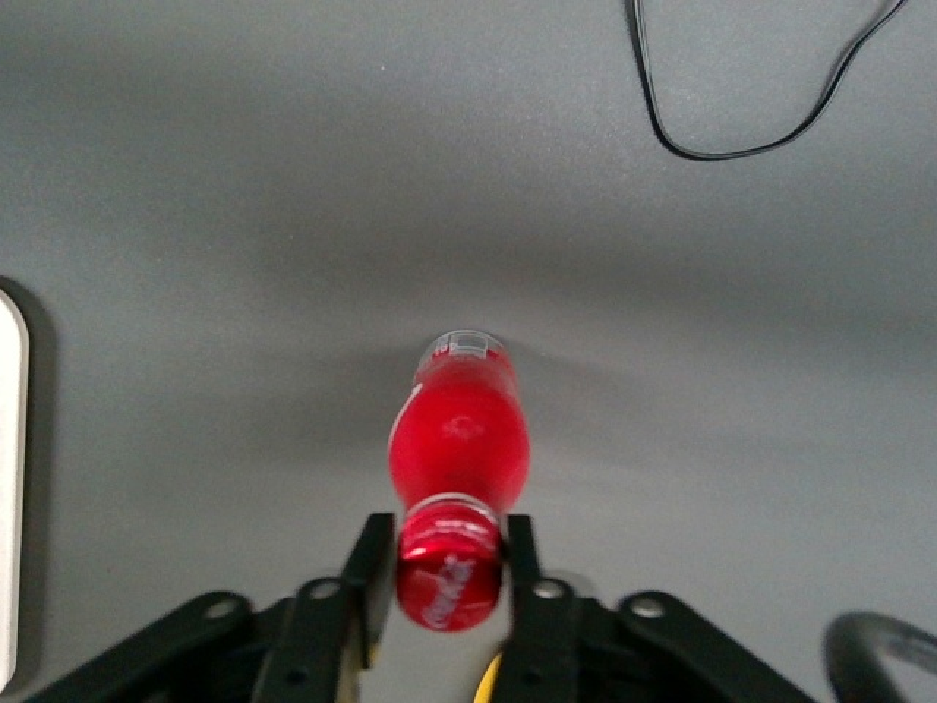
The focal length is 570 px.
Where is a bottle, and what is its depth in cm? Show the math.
Location: (460, 445)
Edges: (393, 481), (524, 481)
Apparent span = 524 - 393 = 131 px
True span ≈ 4.4 cm
Depth = focal length · true span / apparent span = 570 · 4.4 / 131 = 19.1 cm
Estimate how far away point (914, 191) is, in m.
0.294
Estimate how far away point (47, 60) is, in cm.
26.7
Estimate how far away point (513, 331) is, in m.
0.304
